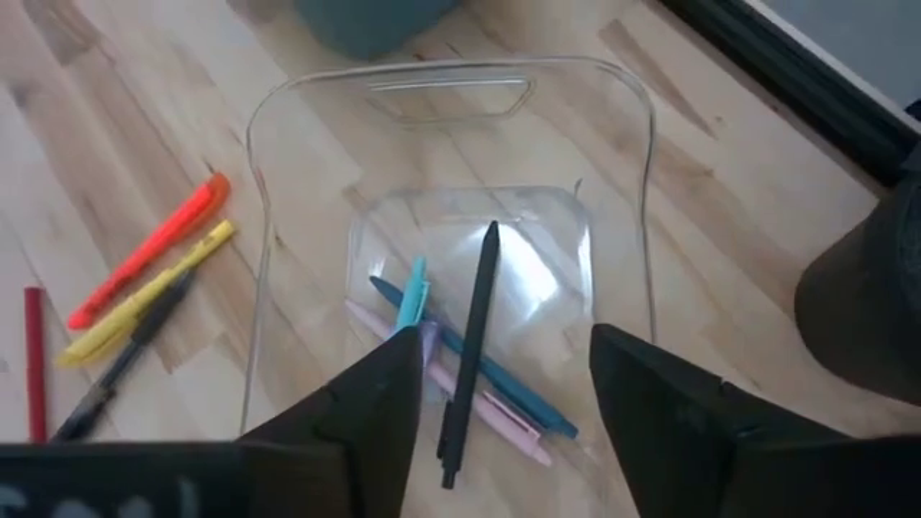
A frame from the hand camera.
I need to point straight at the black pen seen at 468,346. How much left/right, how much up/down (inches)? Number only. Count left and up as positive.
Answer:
[0.3, -3.3]
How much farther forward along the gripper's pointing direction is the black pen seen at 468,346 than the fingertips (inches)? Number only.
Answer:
5.4
